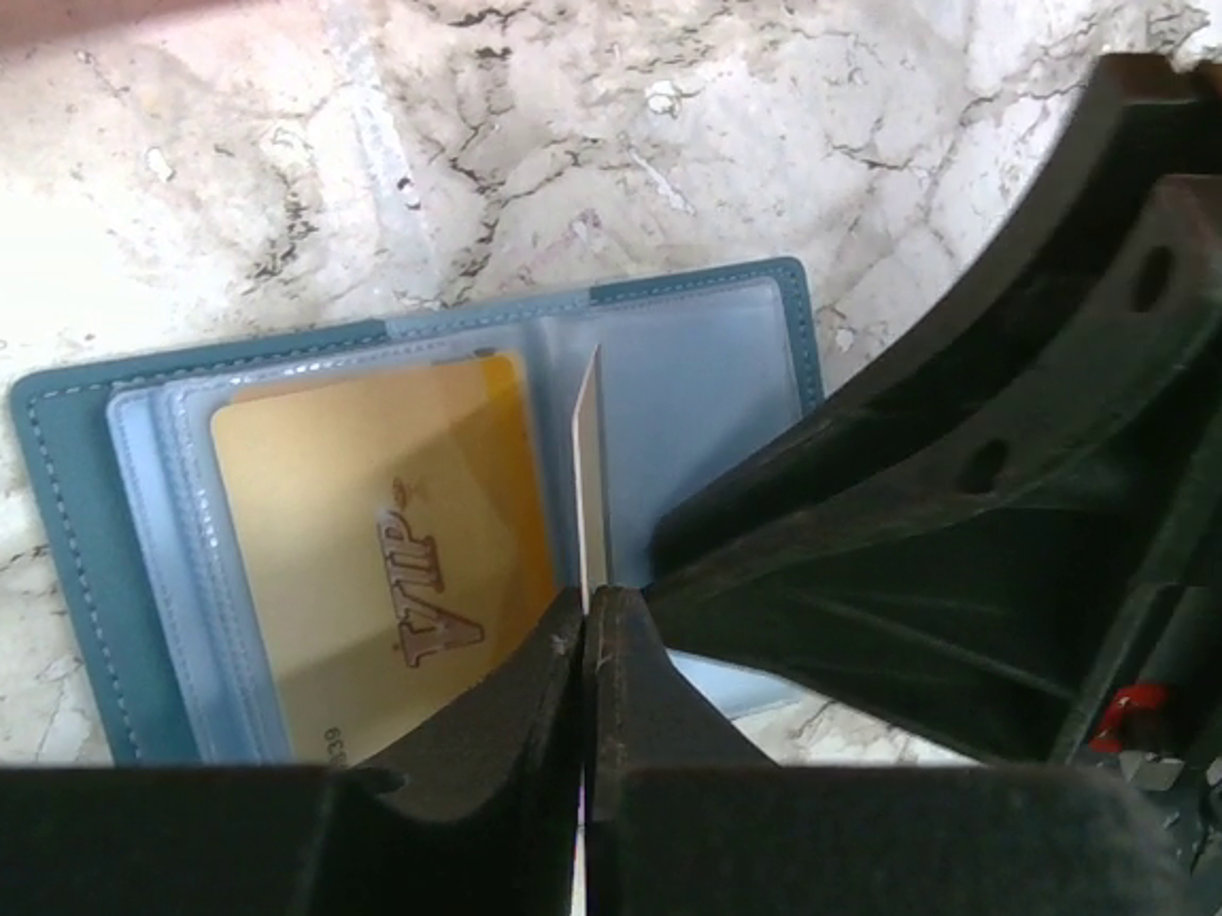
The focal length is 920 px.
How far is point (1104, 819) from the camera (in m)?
0.03
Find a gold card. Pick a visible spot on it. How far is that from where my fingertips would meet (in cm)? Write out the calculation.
Where the fingertips would meet: at (592, 607), depth ≈ 14.9 cm
Gold card: at (381, 481), depth ≈ 15.7 cm
Ahead = object depth - fingertip depth = 15.7 - 14.9 = 0.8 cm
Right of the fingertips ≈ -3.6 cm
Down from the fingertips ≈ -2.0 cm
Straight-line distance = √(ahead² + right² + down²) = √(0.8² + (-3.6)² + (-2.0)²) = 4.2 cm
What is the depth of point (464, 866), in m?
0.04
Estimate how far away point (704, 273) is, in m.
0.20
